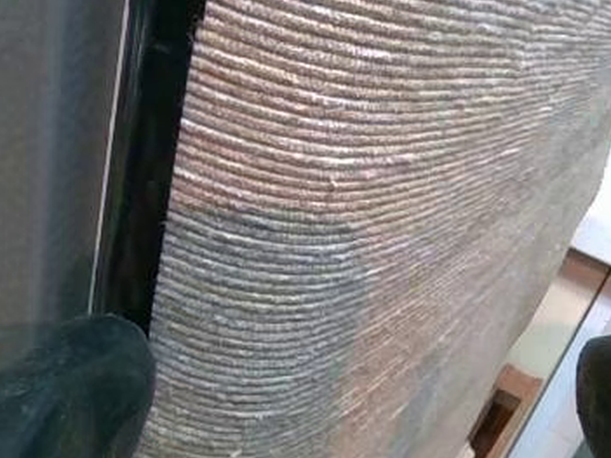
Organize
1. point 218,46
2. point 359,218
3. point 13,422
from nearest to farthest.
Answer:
point 13,422 → point 218,46 → point 359,218

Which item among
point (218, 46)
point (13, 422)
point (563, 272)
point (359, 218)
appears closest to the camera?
point (13, 422)

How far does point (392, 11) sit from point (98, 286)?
0.059 m

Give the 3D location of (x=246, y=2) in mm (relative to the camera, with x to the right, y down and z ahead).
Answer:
(-7, -27, 88)

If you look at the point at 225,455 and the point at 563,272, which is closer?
the point at 225,455

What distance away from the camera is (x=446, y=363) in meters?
0.199

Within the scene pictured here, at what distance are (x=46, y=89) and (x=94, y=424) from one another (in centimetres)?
4.7

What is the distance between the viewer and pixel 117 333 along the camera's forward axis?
0.309 feet

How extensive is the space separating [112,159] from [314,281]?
1.41 inches

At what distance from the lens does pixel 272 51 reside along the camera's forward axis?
0.091 meters

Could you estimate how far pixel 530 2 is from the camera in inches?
4.66

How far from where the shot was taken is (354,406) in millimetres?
147

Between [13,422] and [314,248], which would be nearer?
[13,422]

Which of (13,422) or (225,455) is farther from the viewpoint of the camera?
(225,455)

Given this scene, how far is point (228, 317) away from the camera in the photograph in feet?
0.349

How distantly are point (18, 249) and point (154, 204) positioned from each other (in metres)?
0.027

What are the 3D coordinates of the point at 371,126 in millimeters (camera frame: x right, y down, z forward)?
(10, -15, 104)

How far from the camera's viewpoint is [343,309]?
0.120 meters

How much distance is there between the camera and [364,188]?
109 mm

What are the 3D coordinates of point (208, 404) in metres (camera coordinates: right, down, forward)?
(-0.016, 0.029, 0.111)

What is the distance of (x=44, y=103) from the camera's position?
99mm

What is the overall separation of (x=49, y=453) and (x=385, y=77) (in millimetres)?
66

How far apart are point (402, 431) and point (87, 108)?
0.134 metres
